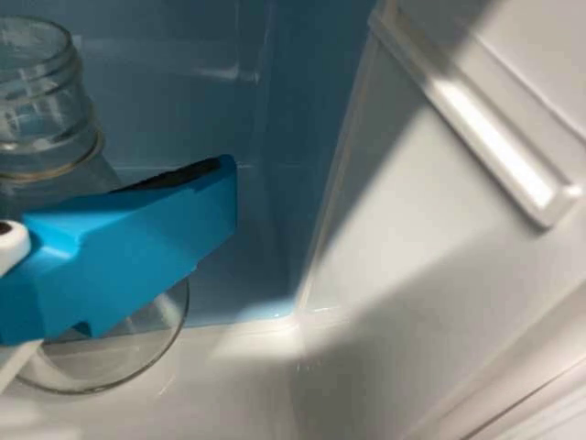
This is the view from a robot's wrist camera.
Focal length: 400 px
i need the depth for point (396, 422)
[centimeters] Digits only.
12.3
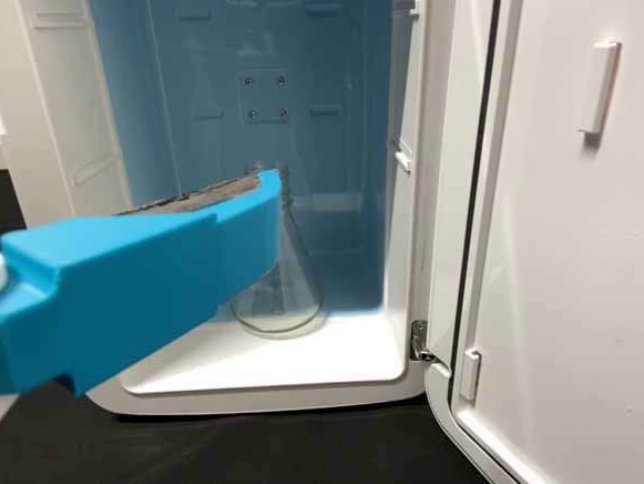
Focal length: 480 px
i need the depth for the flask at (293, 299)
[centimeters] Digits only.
44.7
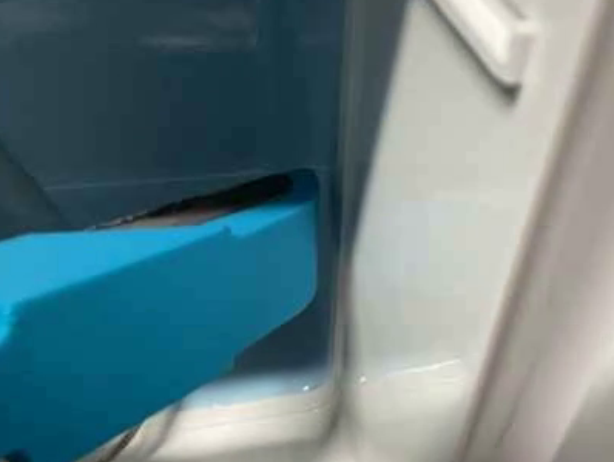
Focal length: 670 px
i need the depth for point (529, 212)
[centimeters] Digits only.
8.9
